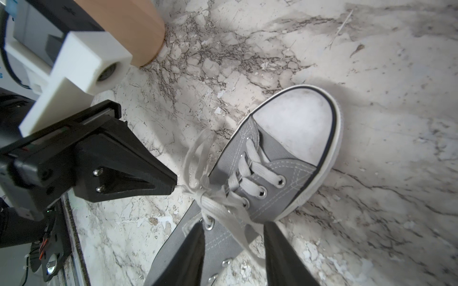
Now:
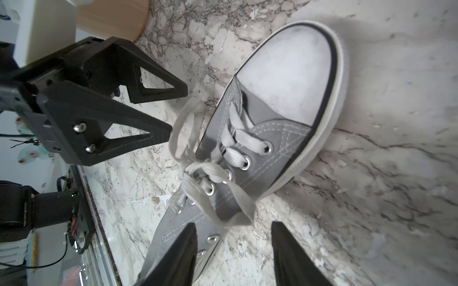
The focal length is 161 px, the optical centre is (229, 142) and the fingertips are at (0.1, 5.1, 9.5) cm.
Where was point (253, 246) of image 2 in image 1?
[256, 270]
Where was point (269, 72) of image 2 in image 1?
[284, 120]
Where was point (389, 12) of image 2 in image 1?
[369, 86]
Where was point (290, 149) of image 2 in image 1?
[299, 183]
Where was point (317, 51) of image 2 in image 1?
[322, 110]
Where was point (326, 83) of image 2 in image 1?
[328, 135]
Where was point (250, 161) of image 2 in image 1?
[266, 191]
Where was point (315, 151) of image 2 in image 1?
[317, 186]
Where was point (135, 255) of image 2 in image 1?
[121, 282]
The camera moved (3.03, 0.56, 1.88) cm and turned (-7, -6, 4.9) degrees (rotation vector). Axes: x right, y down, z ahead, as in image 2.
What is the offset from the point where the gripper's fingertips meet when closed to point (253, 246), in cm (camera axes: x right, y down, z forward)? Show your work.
In image 1: (256, 270)
Lens distortion: small
Without the rotation = (256, 270) rotated by (7, 6, -4.9) degrees = (280, 240)
Shift in x = 280 - 253 = 27 px
Pixels from centre = 280 - 229 = 51 px
Depth = (focal length * move right - pixels from centre * move ahead) / shift = (161 * 3.03 - 51 * 1.88) / 27 = (487.83 - 95.88) / 27 = 391.95 / 27 = 14.5 cm
Right of the camera: about 2.1 cm
Down from the camera: about 8.8 cm
From the fingertips = (right, down, depth) - fingertips = (2.1, 8.8, 14.5) - (0.1, 5.1, 9.5) = (2.0, 3.7, 5.0) cm
Would the fingertips close on that exact spot? no
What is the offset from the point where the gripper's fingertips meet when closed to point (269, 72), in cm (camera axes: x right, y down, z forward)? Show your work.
In image 1: (284, 120)
Lens distortion: small
Without the rotation = (284, 120) rotated by (7, 6, -4.9) degrees = (302, 92)
Shift in x = 302 - 269 = 33 px
Pixels from centre = 302 - 229 = 73 px
Depth = (focal length * move right - pixels from centre * move ahead) / shift = (161 * 3.03 - 73 * 1.88) / 33 = (487.83 - 137.24) / 33 = 350.59 / 33 = 10.6 cm
Right of the camera: about 2.6 cm
Down from the camera: about -4.3 cm
From the fingertips = (right, down, depth) - fingertips = (2.6, -4.3, 10.6) - (0.1, 5.1, 9.5) = (2.5, -9.4, 1.1) cm
Would the fingertips close on that exact spot? no
